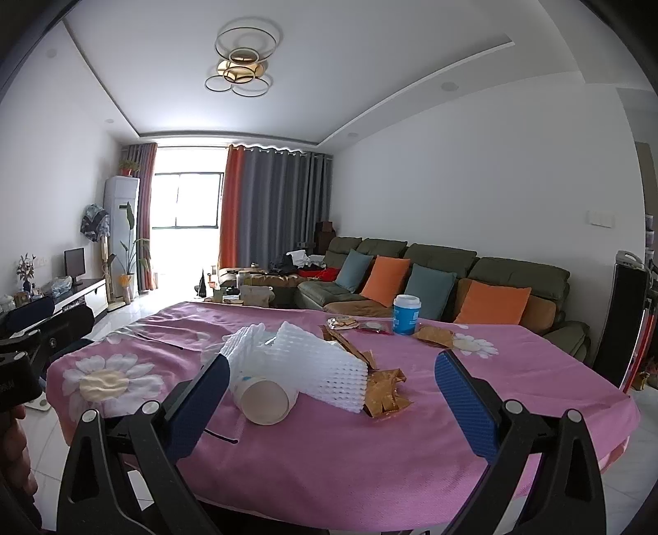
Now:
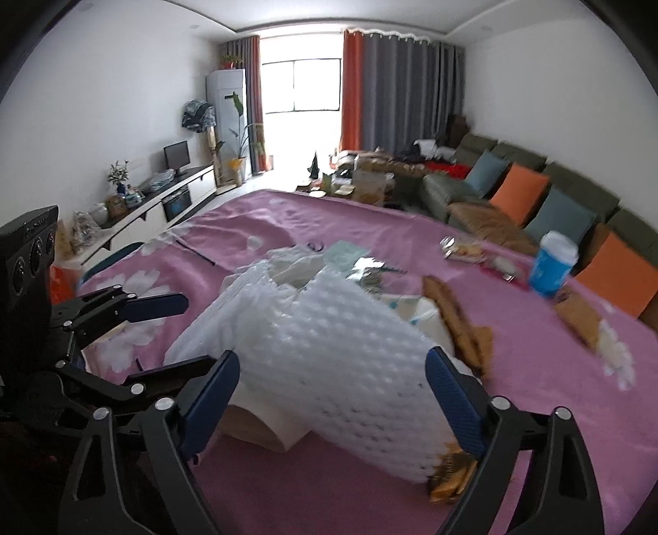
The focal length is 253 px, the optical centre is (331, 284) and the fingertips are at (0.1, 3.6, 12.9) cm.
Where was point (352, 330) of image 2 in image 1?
[304, 344]
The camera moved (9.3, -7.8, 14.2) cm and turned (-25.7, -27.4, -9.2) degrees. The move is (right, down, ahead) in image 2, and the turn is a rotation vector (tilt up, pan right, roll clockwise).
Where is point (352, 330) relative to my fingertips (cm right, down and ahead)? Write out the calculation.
Same point in image 1: (304, 344)
Lens distortion: small
Without the rotation = (304, 344) rotated by (25.7, 27.4, 9.2) degrees = (431, 232)
Disparity in y = 232 - 330 = -98 px
Pixels from centre = 232 - 284 = -52 px
Depth = (focal length * move down - pixels from centre * move ahead) / disparity = (253 * (-7.8) - (-52) * 14.2) / (-98) = (-1973.4 - (-738.4)) / (-98) = -1235 / (-98) = 12.6 cm
Right of the camera = (x - centre x) * depth / focal length = (352 - 331) * 12.6 / 253 = 1.0 cm
Down from the camera = (y - centre y) * depth / focal length = (330 - 284) * 12.6 / 253 = 2.3 cm
From the fingertips = (right, down, depth) - fingertips = (1.0, 2.3, 12.6) - (0.1, 3.6, 12.9) = (0.9, -1.3, -0.3) cm
Between the fingers? maybe
